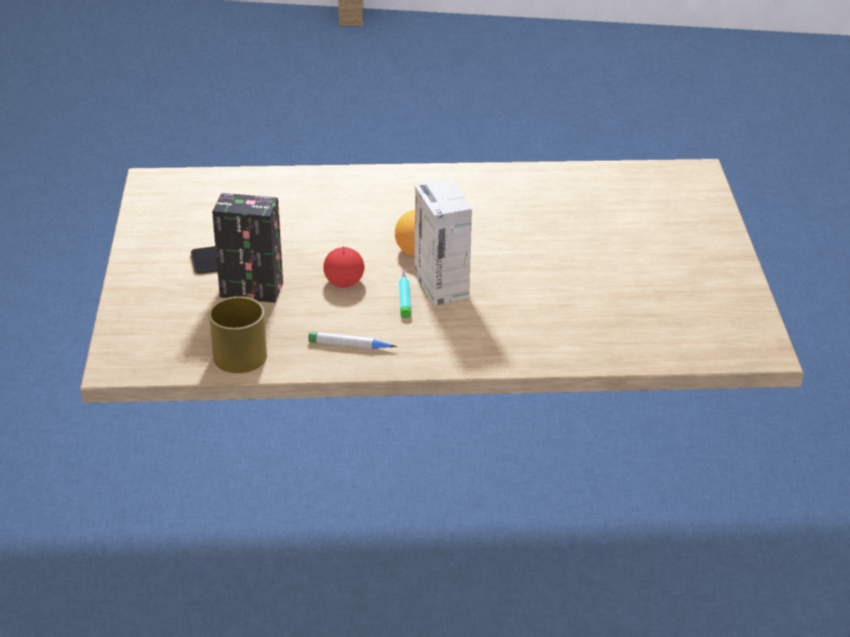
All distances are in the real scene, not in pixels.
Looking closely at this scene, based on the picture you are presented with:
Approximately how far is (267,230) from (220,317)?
6.12 inches

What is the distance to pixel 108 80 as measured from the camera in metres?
4.619

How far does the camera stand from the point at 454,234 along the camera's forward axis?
2.315 meters

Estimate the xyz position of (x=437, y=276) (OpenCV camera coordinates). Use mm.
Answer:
(20, -66, 2351)

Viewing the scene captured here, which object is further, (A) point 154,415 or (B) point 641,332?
(A) point 154,415

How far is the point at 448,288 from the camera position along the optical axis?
2.373m

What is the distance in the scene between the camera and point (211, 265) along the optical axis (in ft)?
8.051

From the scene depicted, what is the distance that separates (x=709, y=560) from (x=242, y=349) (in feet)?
4.024

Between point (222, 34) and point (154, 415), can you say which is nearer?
point (154, 415)

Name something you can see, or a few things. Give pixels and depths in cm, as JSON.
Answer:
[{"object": "marker", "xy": [405, 296], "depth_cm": 237.3}]

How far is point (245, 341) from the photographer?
86.99 inches

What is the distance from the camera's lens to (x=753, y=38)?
16.044ft

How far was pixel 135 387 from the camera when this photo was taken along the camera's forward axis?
2215 millimetres

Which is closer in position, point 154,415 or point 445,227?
point 445,227

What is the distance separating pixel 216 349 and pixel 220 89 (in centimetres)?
248.1

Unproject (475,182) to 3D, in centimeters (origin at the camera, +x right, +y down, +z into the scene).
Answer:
(9.1, -24.3, 268.6)

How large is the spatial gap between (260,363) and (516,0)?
2.994 meters

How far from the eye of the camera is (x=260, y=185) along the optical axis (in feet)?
8.769
